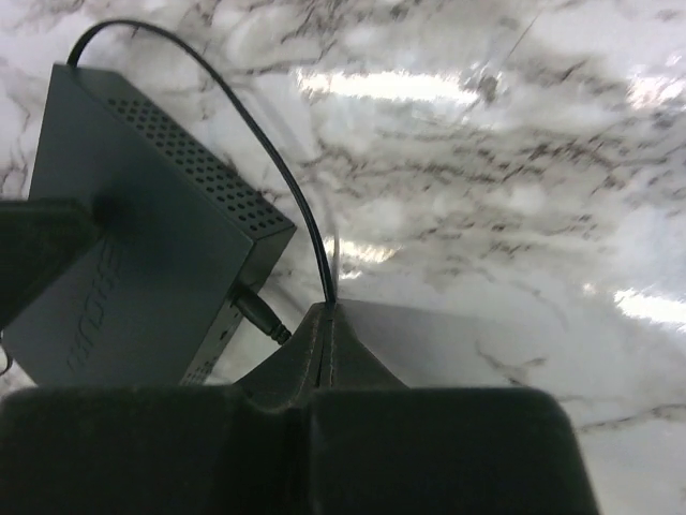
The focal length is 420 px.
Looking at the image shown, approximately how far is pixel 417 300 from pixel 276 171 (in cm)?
6.6

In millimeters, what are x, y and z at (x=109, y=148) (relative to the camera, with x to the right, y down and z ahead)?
(-82, -39, 145)

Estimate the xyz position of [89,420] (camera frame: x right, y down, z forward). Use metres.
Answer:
(-0.020, 0.012, 0.032)

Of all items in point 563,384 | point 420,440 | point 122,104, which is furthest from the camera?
point 122,104

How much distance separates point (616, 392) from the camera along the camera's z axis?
0.390 feet

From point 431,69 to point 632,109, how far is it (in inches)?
2.01

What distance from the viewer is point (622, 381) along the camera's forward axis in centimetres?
11.8

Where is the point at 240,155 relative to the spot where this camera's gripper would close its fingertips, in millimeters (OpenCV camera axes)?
(-32, -57, 3)

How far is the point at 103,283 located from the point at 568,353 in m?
0.167

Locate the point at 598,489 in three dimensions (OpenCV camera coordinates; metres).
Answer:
(0.078, 0.071, 0.129)

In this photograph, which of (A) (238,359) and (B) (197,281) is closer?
(B) (197,281)

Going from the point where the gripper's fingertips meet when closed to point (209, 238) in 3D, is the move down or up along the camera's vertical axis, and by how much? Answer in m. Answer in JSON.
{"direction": "up", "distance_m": 0.026}

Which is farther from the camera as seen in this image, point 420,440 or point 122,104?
point 122,104

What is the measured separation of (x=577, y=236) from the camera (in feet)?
0.369

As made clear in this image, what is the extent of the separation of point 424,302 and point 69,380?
0.171 metres

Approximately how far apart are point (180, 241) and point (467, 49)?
0.347 feet

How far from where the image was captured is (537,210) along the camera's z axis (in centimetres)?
11.5

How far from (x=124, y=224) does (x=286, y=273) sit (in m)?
0.061

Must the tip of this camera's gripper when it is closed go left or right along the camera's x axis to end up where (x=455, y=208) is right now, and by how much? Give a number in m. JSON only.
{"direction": "right", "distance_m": 0.038}

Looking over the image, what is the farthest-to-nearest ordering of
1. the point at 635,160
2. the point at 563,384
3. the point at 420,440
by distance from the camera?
1. the point at 563,384
2. the point at 635,160
3. the point at 420,440

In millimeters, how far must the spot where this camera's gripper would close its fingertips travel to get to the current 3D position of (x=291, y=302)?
19

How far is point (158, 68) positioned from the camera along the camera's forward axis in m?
0.157

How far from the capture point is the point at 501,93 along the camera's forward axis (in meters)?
0.111

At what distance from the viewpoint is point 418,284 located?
0.136m

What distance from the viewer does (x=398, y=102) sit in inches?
4.85

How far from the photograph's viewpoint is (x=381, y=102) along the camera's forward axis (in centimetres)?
12.5

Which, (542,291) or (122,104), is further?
(122,104)
